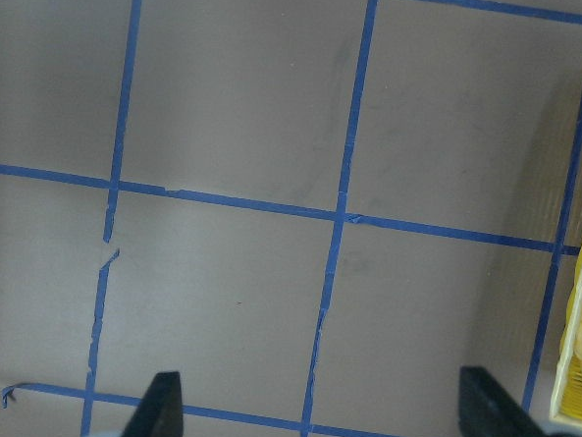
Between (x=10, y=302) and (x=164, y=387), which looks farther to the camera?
(x=10, y=302)

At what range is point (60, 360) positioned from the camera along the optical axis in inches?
19.62

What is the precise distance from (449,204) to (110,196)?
0.359 m

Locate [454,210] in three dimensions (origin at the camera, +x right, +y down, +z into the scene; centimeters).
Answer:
(17.3, -0.8, 48.4)

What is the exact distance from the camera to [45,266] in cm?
48.9

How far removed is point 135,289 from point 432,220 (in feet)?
1.070

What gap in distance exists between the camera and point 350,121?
47.6 cm

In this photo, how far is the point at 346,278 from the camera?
49.1cm

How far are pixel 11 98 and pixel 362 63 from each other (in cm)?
37.1

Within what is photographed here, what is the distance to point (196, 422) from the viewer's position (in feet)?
1.656

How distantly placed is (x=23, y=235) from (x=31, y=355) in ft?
0.441

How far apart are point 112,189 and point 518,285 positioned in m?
0.445

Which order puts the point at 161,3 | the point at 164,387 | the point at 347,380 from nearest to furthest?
the point at 164,387
the point at 161,3
the point at 347,380

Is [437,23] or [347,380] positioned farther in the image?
[347,380]

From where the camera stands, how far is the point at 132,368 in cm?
49.9

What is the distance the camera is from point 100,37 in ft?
1.535

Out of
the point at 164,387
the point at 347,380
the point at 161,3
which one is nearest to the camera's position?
the point at 164,387

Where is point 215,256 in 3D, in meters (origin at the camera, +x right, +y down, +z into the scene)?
(-0.081, 0.041, 0.488)

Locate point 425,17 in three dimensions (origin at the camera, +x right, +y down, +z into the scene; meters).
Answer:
(0.138, -0.206, 0.467)

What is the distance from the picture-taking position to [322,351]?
0.497m

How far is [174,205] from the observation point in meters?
0.483

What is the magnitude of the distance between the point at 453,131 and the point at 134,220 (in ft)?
1.146
